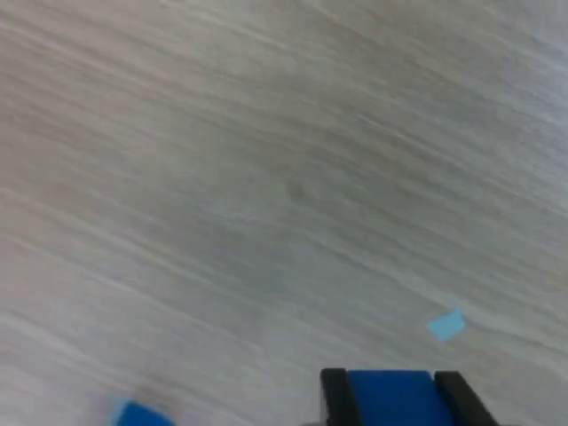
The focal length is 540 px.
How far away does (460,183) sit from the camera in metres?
0.22

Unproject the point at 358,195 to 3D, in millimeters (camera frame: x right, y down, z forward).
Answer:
(31, -8, 223)

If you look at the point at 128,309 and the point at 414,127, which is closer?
the point at 414,127

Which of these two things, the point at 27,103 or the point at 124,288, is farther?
the point at 124,288

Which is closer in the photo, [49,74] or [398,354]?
[49,74]

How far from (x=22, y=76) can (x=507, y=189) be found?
0.20 metres

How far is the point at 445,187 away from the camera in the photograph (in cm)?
21.8

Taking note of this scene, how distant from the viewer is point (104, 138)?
225mm

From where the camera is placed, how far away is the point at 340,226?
0.747 ft

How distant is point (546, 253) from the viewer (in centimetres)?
22.3

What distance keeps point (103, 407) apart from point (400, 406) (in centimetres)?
18.1

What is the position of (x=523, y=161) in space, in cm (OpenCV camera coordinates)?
(9.3, -2.1, 21.2)

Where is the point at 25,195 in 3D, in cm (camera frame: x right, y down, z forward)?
(-11.1, -0.8, 23.6)

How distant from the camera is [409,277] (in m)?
0.23

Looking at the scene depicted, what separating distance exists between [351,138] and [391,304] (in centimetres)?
7.6

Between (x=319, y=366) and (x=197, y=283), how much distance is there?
68mm

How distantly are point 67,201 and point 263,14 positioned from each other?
0.375 feet

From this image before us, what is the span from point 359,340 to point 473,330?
0.05 m

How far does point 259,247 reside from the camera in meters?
0.23

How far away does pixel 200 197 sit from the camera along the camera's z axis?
0.23 meters

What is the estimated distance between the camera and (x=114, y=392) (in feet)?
0.87
